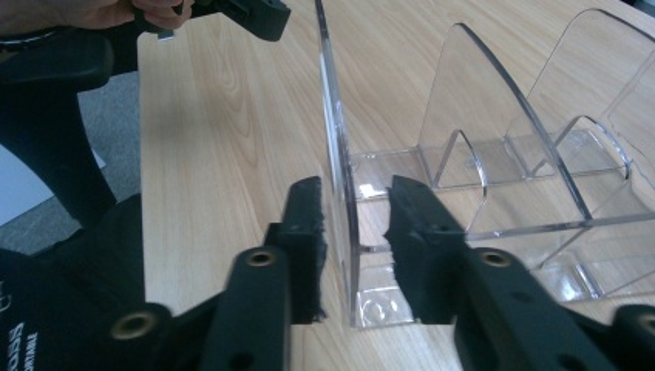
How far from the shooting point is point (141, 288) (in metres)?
0.326

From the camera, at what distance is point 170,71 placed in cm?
39.3

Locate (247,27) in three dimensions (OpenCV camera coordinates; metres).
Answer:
(-0.046, -0.092, 0.194)

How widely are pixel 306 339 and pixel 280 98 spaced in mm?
238

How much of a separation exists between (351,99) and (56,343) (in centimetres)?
32.6

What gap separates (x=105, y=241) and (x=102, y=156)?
99.9cm

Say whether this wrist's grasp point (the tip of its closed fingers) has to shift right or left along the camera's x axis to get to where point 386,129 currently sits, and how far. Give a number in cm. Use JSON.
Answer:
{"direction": "right", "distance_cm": 4.7}

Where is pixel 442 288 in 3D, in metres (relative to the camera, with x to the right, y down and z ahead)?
(0.028, 0.025, 0.080)

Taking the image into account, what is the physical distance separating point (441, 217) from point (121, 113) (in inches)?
60.04

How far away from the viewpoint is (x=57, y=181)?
43.0 centimetres

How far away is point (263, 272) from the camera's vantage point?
0.226 feet

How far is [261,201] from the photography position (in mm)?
275

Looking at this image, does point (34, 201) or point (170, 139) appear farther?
point (34, 201)

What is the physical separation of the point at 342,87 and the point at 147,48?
0.872 feet

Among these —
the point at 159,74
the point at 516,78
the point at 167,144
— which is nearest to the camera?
the point at 167,144

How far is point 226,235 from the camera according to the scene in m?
0.258

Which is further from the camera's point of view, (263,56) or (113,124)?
(113,124)

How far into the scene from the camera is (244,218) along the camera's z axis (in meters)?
0.266

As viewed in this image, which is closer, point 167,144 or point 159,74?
point 167,144

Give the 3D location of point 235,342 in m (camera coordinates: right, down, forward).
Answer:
(-0.014, 0.025, 0.052)

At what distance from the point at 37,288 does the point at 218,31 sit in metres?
0.346

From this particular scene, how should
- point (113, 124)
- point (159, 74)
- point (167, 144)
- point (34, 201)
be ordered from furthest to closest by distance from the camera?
point (113, 124), point (34, 201), point (159, 74), point (167, 144)

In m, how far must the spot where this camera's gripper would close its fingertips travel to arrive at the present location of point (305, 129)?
0.220

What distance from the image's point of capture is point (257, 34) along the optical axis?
0.644ft

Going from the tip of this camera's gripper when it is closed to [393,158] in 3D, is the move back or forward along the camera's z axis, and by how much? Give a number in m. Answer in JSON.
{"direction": "forward", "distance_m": 0.171}

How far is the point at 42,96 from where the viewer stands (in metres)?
0.339

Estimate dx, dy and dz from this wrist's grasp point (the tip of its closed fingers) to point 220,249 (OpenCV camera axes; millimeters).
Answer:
(-89, 42, 139)
